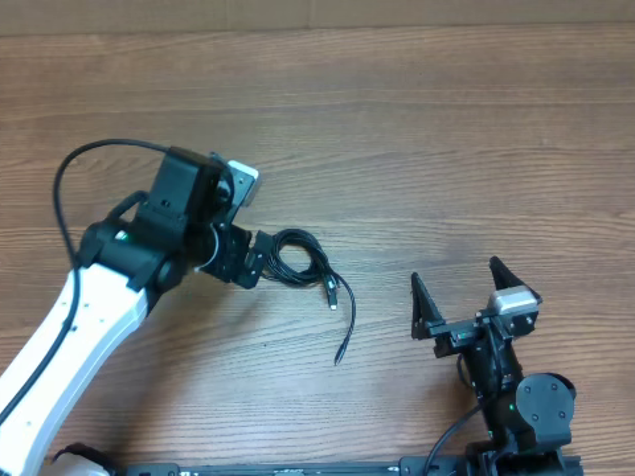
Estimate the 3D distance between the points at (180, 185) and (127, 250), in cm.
8.3
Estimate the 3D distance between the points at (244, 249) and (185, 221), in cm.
12.4
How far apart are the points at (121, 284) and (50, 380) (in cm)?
9.2
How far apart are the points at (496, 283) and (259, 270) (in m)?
0.303
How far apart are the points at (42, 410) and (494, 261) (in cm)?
55.1
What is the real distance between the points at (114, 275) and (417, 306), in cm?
40.2
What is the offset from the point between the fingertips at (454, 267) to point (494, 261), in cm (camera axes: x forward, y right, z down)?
-0.5, 4.7, -0.8
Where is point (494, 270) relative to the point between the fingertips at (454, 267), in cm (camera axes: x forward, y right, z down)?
0.1, 5.0, 0.3
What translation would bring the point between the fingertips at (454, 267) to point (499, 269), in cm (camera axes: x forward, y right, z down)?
-1.4, 5.0, 0.1
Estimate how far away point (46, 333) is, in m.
0.462
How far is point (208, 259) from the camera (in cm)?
65.3
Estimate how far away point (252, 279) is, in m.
0.689
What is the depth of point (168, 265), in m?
0.520
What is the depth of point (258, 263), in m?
0.684
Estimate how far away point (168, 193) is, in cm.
55.9
